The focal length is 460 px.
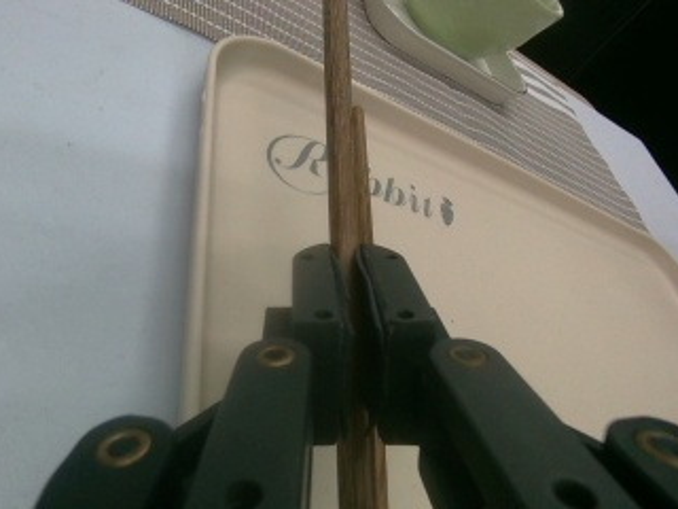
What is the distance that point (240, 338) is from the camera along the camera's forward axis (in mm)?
124

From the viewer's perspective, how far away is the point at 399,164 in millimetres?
224

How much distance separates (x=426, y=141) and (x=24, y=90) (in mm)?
183

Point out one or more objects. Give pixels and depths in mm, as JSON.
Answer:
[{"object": "tray", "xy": [507, 295], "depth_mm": 221}, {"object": "brown wooden chopstick", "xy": [337, 128], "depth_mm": 128}]

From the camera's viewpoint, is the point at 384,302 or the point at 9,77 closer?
the point at 384,302

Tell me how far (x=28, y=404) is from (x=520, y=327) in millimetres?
190

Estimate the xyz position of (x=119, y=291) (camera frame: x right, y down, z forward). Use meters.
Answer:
(-0.055, 0.009, 0.112)

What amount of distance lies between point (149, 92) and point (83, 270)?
0.246ft

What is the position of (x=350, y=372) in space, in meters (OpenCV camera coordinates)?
(0.002, 0.021, 0.082)

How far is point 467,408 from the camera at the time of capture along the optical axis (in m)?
0.061

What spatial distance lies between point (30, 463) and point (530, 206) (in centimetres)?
28.0

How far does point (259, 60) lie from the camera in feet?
0.625

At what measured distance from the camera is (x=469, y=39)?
331mm

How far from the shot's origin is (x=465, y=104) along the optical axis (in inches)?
12.87

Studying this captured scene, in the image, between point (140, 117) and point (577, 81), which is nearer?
point (140, 117)

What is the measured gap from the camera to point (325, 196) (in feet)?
0.582

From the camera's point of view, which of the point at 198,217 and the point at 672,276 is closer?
the point at 198,217

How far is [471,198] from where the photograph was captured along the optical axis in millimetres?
250
